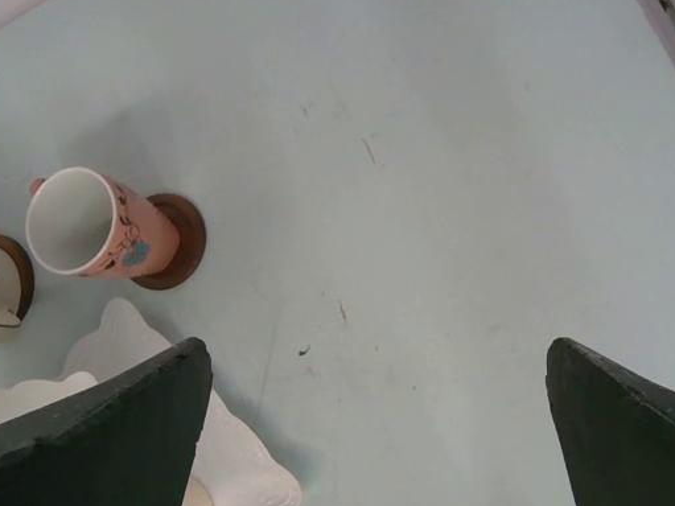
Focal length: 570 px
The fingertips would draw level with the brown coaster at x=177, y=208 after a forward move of 11.8 in.
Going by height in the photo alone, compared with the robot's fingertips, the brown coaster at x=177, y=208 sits higher.
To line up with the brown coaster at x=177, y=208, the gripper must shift left.
